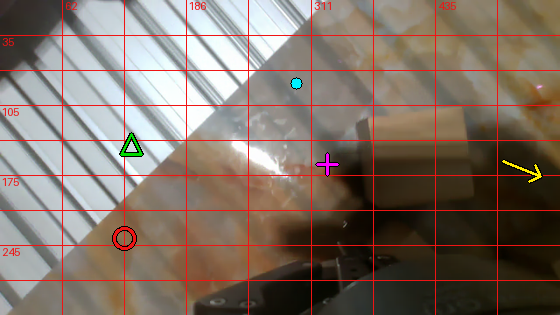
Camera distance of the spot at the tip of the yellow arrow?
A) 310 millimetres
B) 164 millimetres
A
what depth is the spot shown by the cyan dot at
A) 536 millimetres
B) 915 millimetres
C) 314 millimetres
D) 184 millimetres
C
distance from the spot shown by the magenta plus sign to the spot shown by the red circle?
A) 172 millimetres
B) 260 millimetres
A
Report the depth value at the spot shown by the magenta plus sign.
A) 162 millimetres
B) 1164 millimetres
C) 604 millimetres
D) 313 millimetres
D
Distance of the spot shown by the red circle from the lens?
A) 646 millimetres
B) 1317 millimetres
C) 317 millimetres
C
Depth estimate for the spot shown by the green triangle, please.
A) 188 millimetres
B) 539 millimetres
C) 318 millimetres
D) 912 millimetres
C
